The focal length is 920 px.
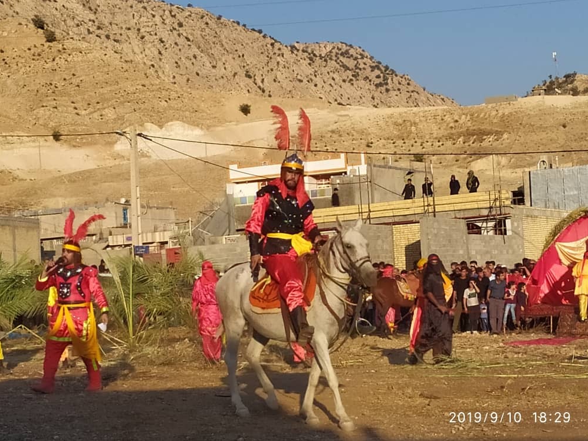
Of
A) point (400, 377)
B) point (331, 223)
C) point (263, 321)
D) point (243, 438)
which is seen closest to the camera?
point (243, 438)

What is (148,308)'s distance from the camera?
17.7 metres

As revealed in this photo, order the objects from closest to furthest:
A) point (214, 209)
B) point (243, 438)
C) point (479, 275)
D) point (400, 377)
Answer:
point (243, 438) → point (400, 377) → point (479, 275) → point (214, 209)

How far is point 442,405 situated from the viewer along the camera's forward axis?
10.1m

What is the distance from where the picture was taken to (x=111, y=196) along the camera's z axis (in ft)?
241

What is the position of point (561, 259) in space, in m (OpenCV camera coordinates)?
(5.93, 0.87, 20.41)

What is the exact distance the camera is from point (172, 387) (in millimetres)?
12249

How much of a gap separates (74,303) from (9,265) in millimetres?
9886

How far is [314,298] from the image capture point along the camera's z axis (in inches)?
373

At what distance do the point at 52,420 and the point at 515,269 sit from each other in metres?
15.2

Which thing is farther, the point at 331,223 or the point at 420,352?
the point at 331,223

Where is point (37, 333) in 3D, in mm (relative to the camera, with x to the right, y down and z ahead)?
(-5593, 2462, 20076)

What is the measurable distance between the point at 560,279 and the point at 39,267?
11.7 metres

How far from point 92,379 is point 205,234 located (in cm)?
2874

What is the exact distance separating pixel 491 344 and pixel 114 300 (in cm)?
741

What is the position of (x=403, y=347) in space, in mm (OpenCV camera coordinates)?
(2159, 2502, 18126)

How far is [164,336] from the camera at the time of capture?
1714 centimetres

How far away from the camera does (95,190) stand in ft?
250

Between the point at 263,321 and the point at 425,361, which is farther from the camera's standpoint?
the point at 425,361

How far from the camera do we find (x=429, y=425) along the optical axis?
8.89m

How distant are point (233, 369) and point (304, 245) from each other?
68.3 inches

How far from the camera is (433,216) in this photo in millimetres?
35095

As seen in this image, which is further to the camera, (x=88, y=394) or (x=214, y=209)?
(x=214, y=209)
